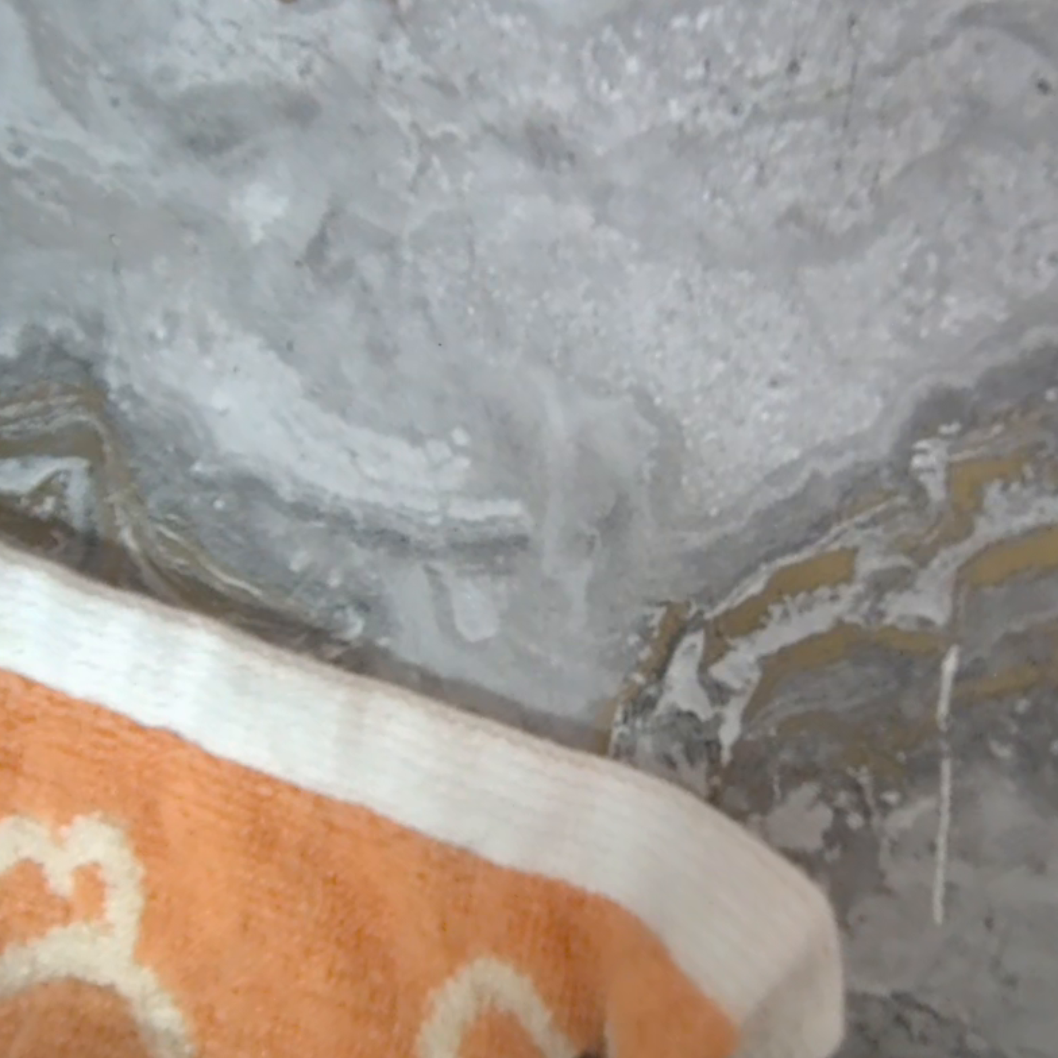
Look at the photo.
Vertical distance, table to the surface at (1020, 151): 0.00 metres
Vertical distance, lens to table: 0.10 metres
